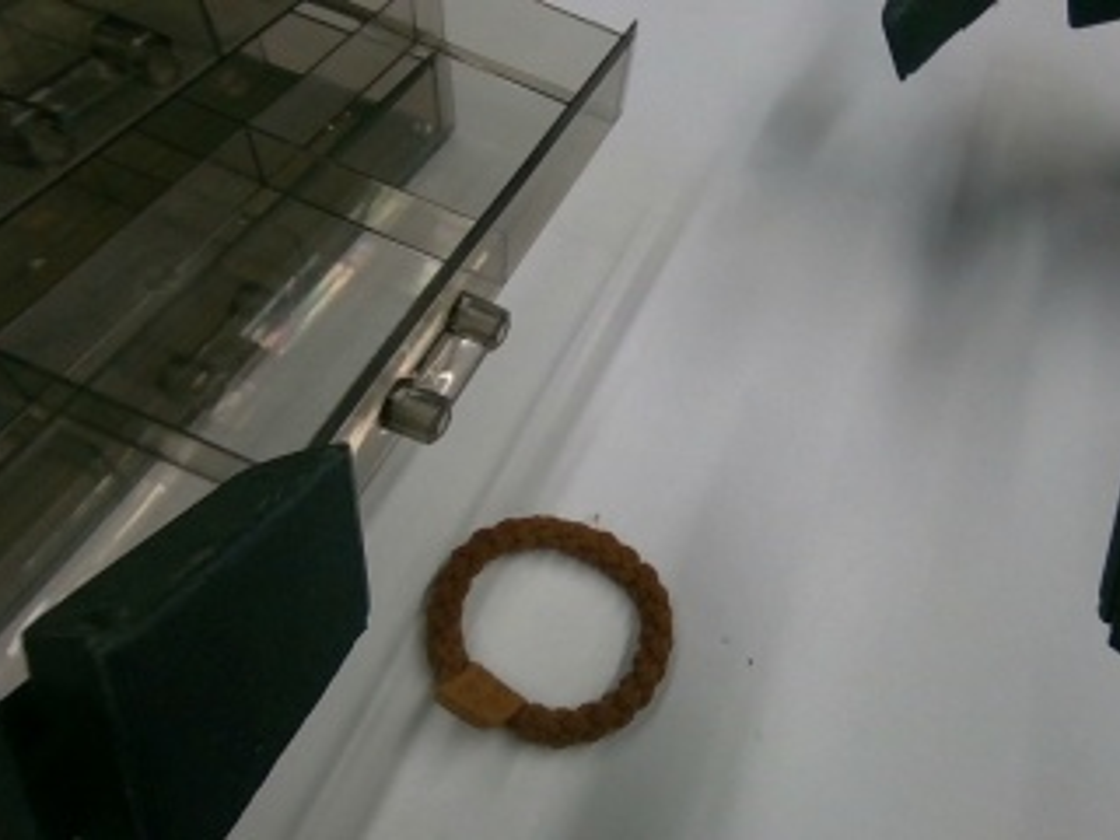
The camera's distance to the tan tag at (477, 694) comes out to 16 cm.
